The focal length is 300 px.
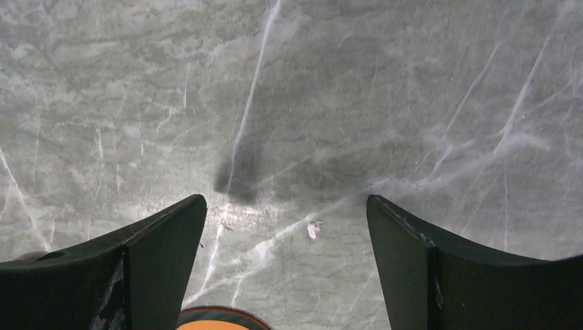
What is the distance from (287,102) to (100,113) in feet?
0.330

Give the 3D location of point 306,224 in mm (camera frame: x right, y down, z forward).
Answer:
(5, 33, 161)

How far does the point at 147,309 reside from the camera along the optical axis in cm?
9.2

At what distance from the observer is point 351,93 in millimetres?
138

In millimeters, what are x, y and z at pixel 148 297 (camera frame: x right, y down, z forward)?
(-47, 42, 94)

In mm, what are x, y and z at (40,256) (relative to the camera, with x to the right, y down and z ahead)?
(-166, 60, 191)

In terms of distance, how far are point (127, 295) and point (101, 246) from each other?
0.016 m

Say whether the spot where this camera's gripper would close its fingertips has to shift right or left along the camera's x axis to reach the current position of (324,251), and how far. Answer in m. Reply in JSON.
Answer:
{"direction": "right", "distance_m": 0.021}

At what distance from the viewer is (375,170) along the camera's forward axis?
0.484 ft

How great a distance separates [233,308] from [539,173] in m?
0.181

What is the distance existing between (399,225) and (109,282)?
8.7cm

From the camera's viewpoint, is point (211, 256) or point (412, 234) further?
point (211, 256)

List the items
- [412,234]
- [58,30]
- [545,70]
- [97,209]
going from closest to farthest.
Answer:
1. [412,234]
2. [545,70]
3. [58,30]
4. [97,209]

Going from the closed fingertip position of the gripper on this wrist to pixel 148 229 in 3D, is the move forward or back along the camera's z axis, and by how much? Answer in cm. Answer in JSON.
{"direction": "back", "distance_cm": 5.4}

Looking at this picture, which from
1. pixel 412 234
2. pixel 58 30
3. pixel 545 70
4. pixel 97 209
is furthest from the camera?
pixel 97 209

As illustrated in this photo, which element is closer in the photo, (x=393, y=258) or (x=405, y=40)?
(x=393, y=258)

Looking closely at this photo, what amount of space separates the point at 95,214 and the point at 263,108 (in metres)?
0.123

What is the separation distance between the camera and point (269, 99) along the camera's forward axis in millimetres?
144

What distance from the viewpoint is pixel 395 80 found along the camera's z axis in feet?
0.440

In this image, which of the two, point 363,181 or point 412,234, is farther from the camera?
point 363,181

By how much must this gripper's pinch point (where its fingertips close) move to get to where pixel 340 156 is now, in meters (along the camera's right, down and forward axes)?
(0.027, -0.022, -0.001)

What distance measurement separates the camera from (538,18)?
0.121m

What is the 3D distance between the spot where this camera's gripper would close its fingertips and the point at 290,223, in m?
0.019

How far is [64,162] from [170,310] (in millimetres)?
118

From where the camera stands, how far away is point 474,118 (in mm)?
135

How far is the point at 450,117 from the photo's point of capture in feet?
0.447

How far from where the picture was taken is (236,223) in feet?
0.546
